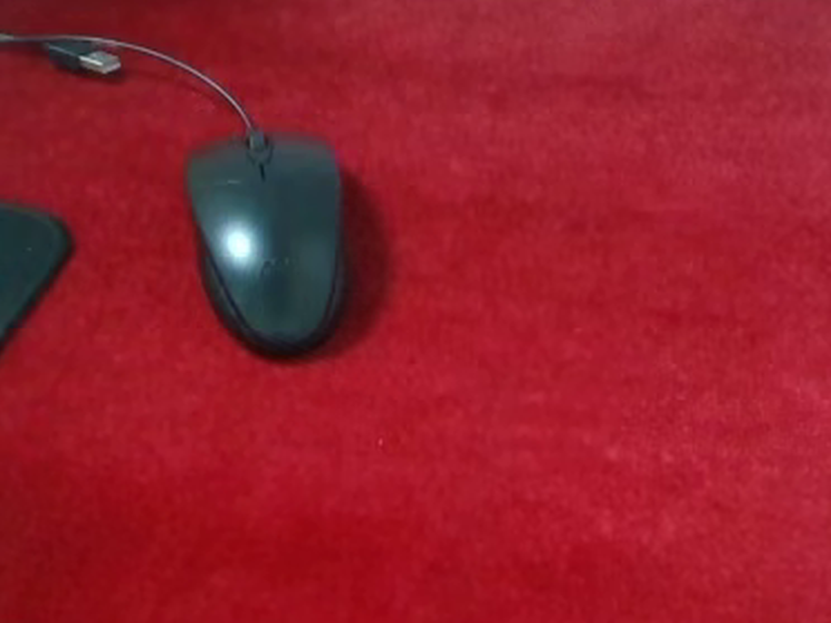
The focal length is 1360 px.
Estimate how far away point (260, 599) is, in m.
0.42
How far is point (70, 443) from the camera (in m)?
0.46
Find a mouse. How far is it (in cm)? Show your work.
Location: (266, 190)
Edges: (199, 248), (342, 240)
Size in the image = sqrt((342 - 199)^2 + (248 - 240)^2) = 143 px
Physical size ≈ 5.0 cm
Distance = focal length * physical size / size in the image = 1360 * 5.0 / 143 = 47.6 cm
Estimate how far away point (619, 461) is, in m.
0.46
